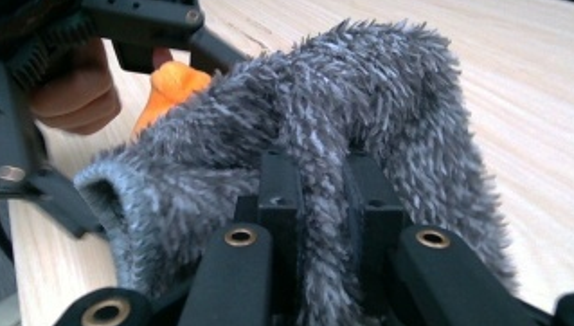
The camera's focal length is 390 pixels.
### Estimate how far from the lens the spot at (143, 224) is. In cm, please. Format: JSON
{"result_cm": 8.4}

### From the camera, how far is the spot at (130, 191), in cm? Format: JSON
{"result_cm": 8.7}

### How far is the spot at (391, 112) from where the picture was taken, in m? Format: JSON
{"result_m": 0.097}

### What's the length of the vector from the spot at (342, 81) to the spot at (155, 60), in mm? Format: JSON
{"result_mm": 122}

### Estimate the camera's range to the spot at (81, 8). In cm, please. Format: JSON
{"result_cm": 15.9}

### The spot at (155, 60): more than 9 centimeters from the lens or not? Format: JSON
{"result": true}

